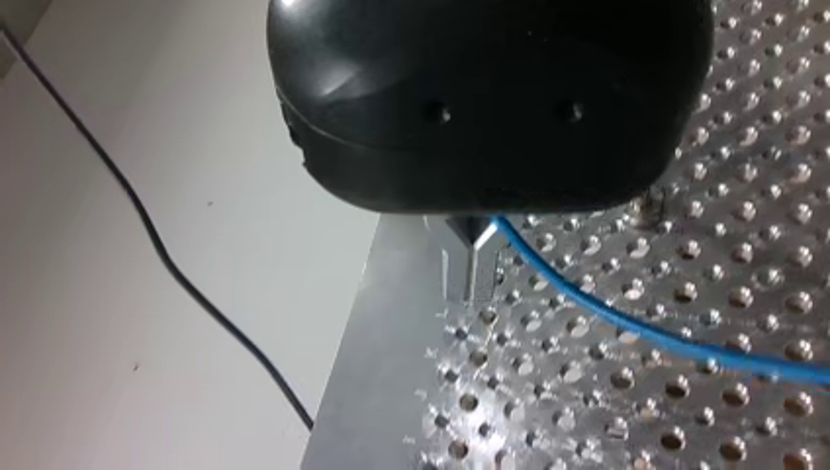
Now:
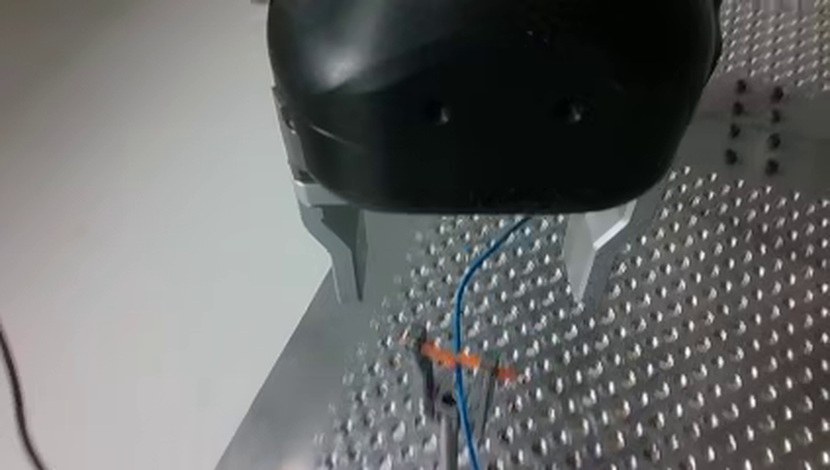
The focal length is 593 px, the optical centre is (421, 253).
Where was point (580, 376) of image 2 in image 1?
[780, 51]
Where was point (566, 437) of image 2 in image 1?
[781, 119]
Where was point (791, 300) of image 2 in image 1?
out of view
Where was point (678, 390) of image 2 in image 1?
out of view
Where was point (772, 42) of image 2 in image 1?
out of view
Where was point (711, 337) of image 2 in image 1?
out of view
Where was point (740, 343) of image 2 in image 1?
out of view
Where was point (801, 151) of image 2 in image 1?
out of view
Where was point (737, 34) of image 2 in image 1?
out of view
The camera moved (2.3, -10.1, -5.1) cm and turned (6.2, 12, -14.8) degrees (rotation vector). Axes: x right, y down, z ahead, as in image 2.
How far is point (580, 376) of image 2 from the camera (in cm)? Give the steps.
In image 1: (780, 51)
Lens distortion: small
Corrected for the turn = (780, 51) rotated by (-6.2, -12, 14.8) degrees = (649, 207)
Shift in y = 207 - 376 = -169 px
Pixels from centre = 207 - 253 = -46 px
Depth = (focal length · move down - pixels from centre · move ahead) / shift = (593 · (-10.1) - (-46) · (-5.1)) / (-169) = (-5989.3 - 234.6) / (-169) = -6223.9 / (-169) = 36.8 cm
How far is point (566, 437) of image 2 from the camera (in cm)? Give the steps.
In image 1: (781, 119)
Lens distortion: small
Corrected for the turn = (781, 119) rotated by (-6.2, -12, 14.8) degrees = (638, 265)
Shift in y = 265 - 437 = -172 px
Pixels from centre = 265 - 253 = 12 px
Depth = (focal length · move down - pixels from centre · move ahead) / shift = (593 · (-10.1) - 12 · (-5.1)) / (-172) = (-5989.3 - (-61.2)) / (-172) = -5928.1 / (-172) = 34.5 cm
